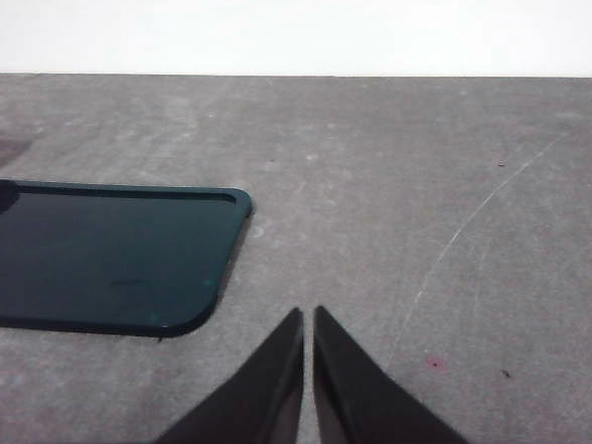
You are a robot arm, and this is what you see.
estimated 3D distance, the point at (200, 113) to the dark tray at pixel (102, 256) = 11.5 in
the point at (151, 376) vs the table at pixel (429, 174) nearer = the point at (151, 376)
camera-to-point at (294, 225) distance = 14.4 in
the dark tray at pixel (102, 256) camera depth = 13.3 in
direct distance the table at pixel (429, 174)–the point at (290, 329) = 13.8 in
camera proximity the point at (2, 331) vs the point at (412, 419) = the point at (412, 419)
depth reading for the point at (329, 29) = 25.2 in
